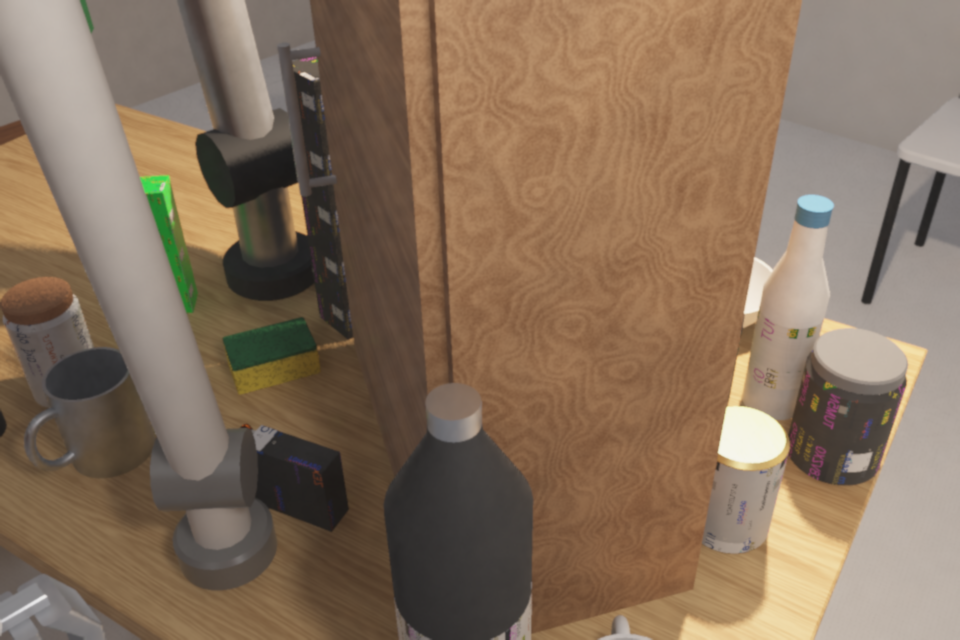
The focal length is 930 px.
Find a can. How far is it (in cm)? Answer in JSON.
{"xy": [745, 481], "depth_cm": 74.2}
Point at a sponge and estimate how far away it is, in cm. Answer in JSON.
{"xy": [271, 355], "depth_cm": 97.1}
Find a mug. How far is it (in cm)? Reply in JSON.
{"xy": [95, 423], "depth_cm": 84.8}
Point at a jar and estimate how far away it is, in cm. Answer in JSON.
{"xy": [43, 327], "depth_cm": 90.4}
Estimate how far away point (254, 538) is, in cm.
78.0
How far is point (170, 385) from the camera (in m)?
0.64
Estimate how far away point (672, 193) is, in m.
0.53
